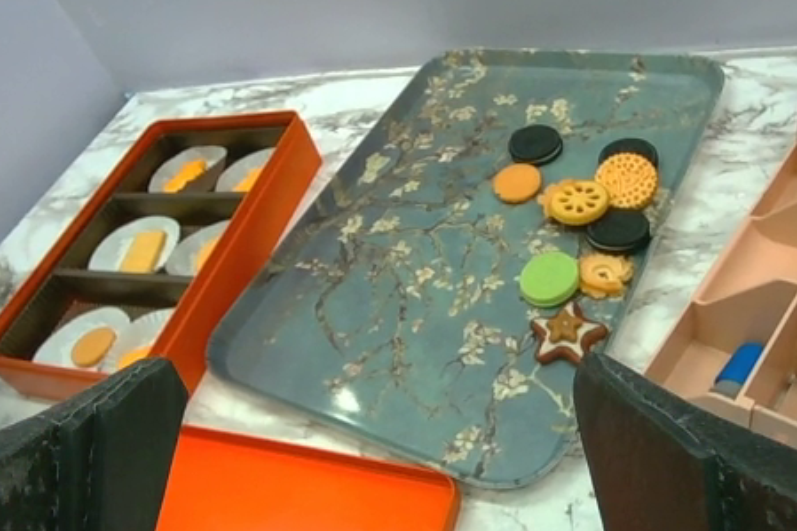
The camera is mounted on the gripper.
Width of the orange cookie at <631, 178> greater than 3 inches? no
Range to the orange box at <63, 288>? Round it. approx. 26 inches
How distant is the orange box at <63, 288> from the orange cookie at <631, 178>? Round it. approx. 21 inches
